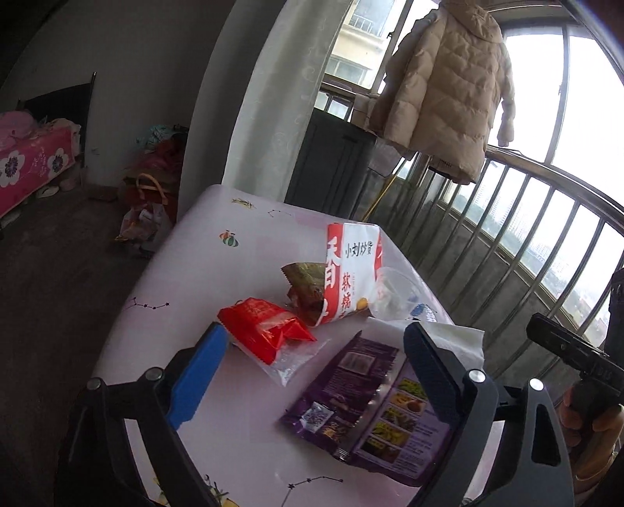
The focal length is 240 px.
### Is the brown-green wrapper at pixel (308, 289) farther from the camera than the red wrapper at pixel (265, 332)?
yes

### Tell me the distance from the viewpoint to the hanging beige coat at pixel (445, 90).
0.651 meters

### Between the spot at pixel (232, 401) and the spot at pixel (384, 410), how far is it?
0.144 meters

